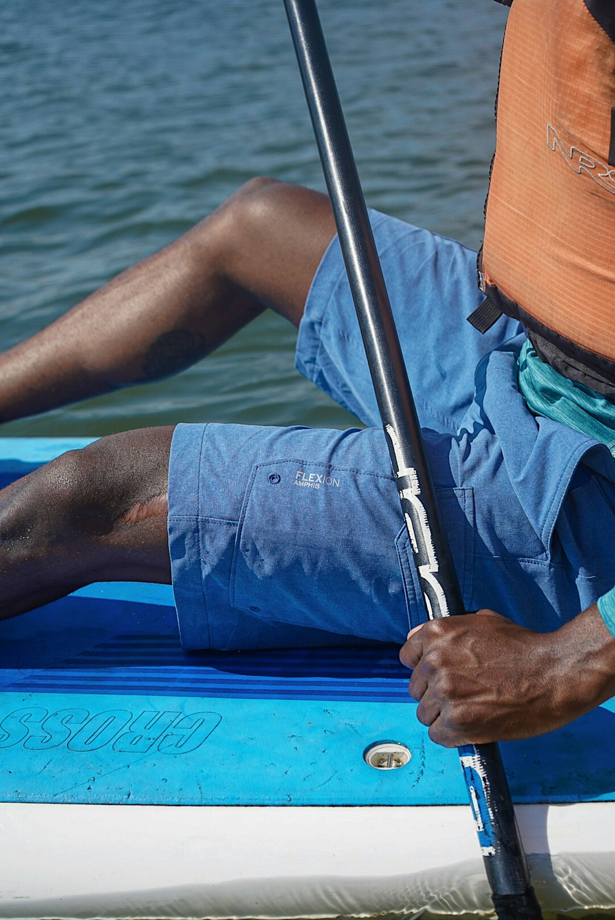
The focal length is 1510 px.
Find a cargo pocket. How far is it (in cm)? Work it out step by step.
Position in the image: (333, 550)
Edges: (238, 537), (471, 568)
Apparent span = sqrt((471 - 238)**2 + (568 - 537)**2) = 235 px
True span ~ 20.0 cm
Depth = focal length * true span / apparent span = 1510 * 20.0 / 235 = 128.5 cm
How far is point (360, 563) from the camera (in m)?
1.28
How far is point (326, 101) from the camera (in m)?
1.44
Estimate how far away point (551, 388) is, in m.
1.29
